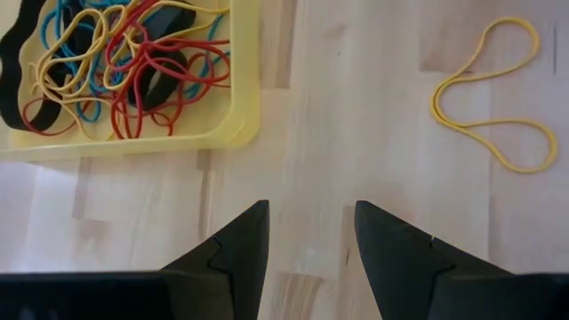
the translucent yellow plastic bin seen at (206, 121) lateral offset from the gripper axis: 7.3 centimeters left.
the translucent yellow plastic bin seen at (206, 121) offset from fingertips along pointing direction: 12.5 centimeters.
